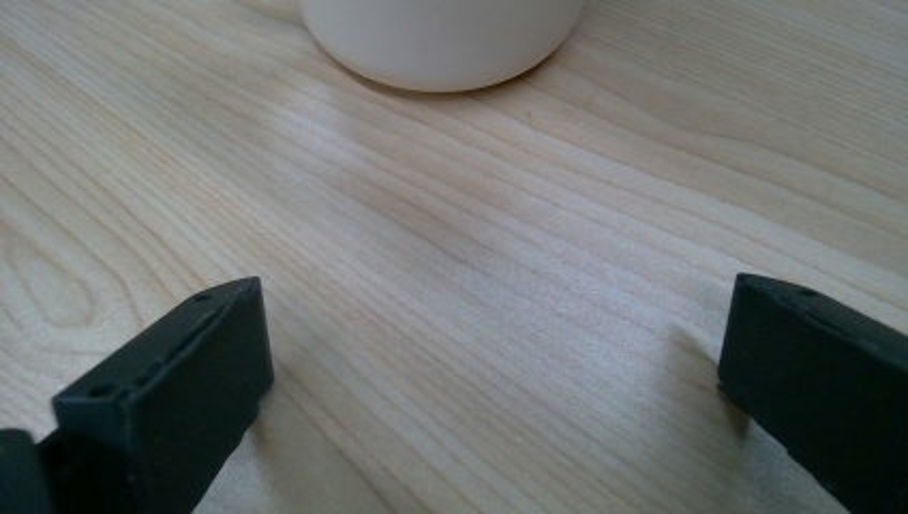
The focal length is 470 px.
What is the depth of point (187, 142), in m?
0.12
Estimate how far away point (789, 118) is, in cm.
12.7
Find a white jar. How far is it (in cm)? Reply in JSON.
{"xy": [427, 46], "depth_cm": 11.3}
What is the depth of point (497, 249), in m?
0.11
